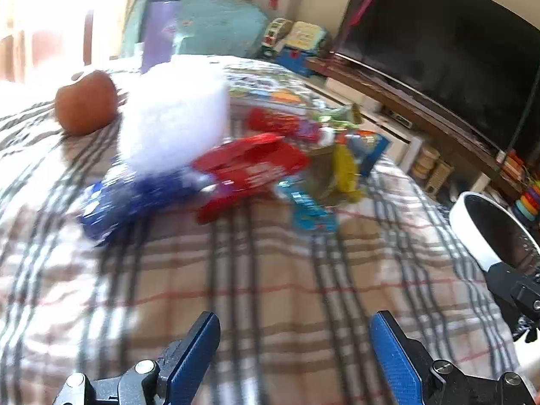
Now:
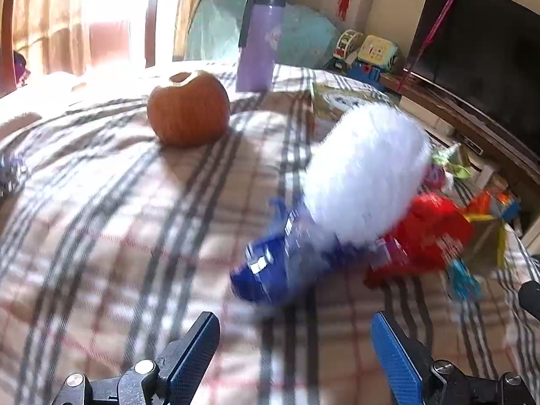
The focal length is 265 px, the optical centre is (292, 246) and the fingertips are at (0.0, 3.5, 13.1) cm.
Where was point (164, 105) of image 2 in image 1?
[63, 101]
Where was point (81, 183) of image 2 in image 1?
[1, 172]
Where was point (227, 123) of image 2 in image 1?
[116, 111]
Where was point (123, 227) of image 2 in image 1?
[22, 199]
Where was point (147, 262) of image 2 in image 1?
[33, 221]
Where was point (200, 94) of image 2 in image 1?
[90, 89]
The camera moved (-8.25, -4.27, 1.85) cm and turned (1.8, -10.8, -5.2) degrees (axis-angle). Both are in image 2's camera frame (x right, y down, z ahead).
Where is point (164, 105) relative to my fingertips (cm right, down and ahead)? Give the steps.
Match in image 1: (63, 101)
Lens distortion: too large to triangulate
Depth by eye: about 20.9 cm
Right of the camera: about -12.5 cm
Down from the camera: about -13.7 cm
From the fingertips = (right, down, depth) - fingertips = (-12.5, -13.7, 20.9) - (0.0, 3.5, 13.1) = (-12.5, -17.2, 7.8) cm
Between the fingers? no
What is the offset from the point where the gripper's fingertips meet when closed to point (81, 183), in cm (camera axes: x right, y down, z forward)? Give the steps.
Match in image 1: (1, 172)
Lens distortion: too large to triangulate
Depth by eye: about 17.9 cm
Right of the camera: about -19.3 cm
Down from the camera: about -5.8 cm
From the fingertips = (right, down, depth) - fingertips = (-19.3, -5.8, 17.9) - (0.0, 3.5, 13.1) = (-19.3, -9.3, 4.8) cm
Between the fingers? no
